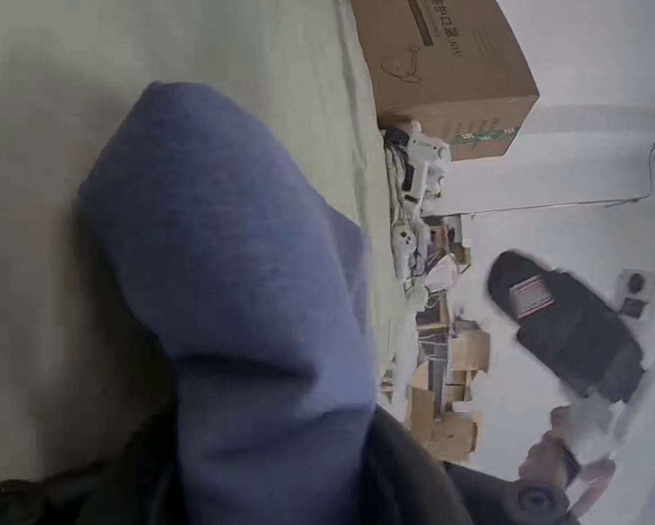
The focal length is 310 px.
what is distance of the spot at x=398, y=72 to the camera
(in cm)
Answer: 78.8
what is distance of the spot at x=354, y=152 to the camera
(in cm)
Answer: 35.6
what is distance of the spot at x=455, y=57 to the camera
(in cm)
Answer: 73.8
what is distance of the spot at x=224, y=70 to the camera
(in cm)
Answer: 11.2
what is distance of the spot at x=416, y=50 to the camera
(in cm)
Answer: 77.0
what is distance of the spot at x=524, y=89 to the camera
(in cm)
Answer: 68.2
